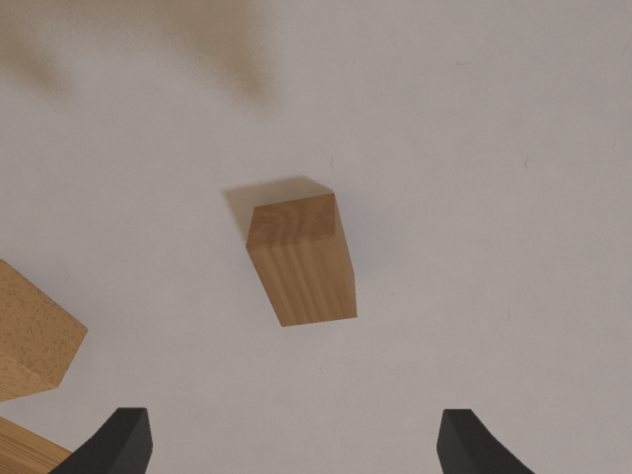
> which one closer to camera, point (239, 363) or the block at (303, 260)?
The block at (303, 260).
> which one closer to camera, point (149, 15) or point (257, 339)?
Point (149, 15).
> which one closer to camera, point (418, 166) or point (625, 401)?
Point (418, 166).
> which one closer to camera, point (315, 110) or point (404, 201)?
Point (315, 110).
